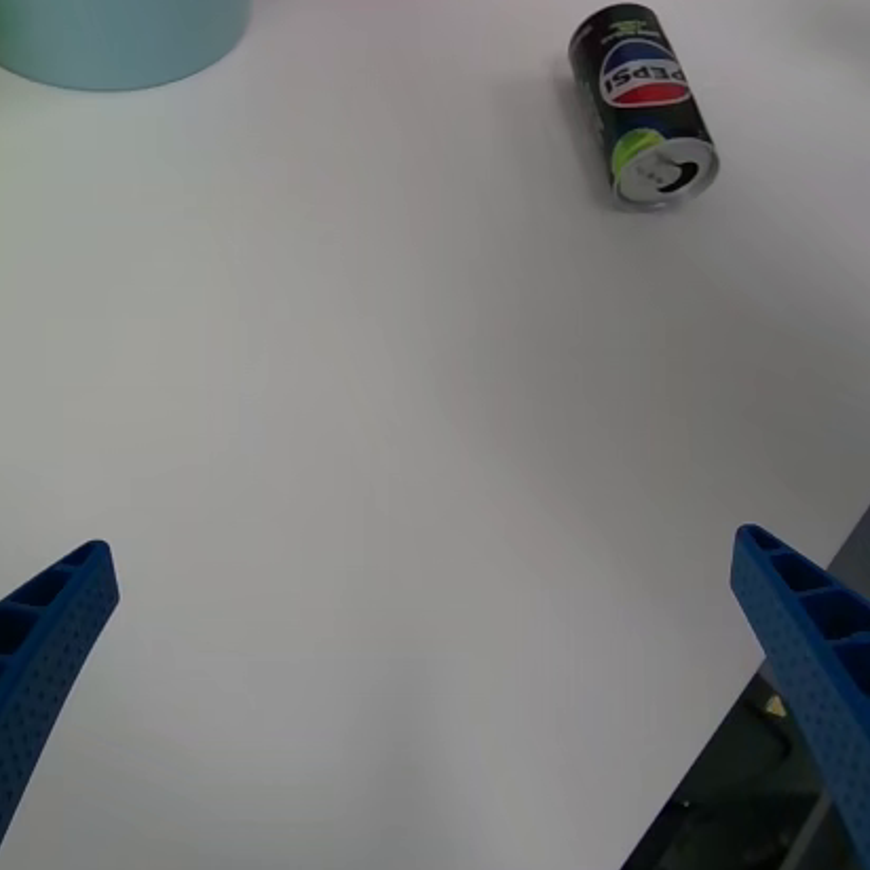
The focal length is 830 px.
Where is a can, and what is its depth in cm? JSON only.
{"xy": [651, 134], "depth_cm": 39.0}
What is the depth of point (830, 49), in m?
0.535
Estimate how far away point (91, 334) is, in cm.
32.6
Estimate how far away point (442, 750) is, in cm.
26.9
